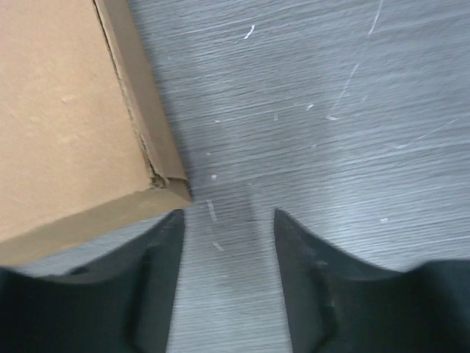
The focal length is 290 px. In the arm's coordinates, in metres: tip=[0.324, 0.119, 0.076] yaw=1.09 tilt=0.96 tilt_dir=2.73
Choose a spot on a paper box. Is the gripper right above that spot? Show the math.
Paper box: at (65, 110)
Spot straight below the gripper: (237, 211)
Offset right in the image ≈ -0.091 m
Offset up in the image ≈ 0.058 m
Image right, in the arm's axes = (cos(yaw), sin(yaw)) = (cos(1.09), sin(1.09)) = (0.462, 0.887)
Image up, in the arm's axes = (-sin(yaw), cos(yaw)) = (-0.887, 0.462)
Move = offset right * image right + offset up * image up = -0.091 * (0.462, 0.887) + 0.058 * (-0.887, 0.462) = (-0.093, -0.054) m
New position = tip + move = (0.324, 0.119) + (-0.093, -0.054) = (0.231, 0.065) m
Distance to move = sqrt((-0.093)^2 + (-0.054)^2) = 0.108 m
Lined up (within 0.02 m)? 0.108 >= 0.02, so no
